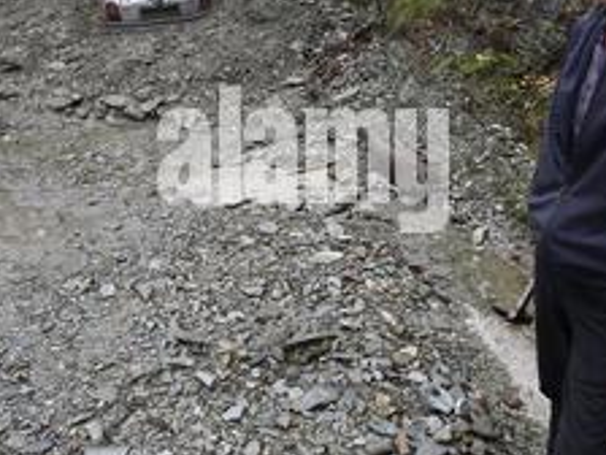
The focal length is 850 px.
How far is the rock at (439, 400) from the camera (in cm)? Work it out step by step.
Edges: (423, 391), (460, 407)
Actual span ≈ 20.2 cm
Span in the image = √((460 - 423)² + (407 - 391)²) = 40 px
Distance from the camera = focal length × actual span / span in the image = 850 × 20.2 / 40 = 429.2 cm
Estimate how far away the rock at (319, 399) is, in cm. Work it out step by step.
Edges: (299, 404), (338, 392)
Actual span ≈ 20.2 cm
Span in the image = √((338 - 299)² + (404 - 392)²) = 41 px
Distance from the camera = focal length × actual span / span in the image = 850 × 20.2 / 41 = 418.8 cm
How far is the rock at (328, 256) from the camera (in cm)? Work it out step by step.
Edges: (310, 257), (343, 257)
Actual span ≈ 22.3 cm
Span in the image = 343 - 310 = 33 px
Distance from the camera = focal length × actual span / span in the image = 850 × 22.3 / 33 = 574.4 cm
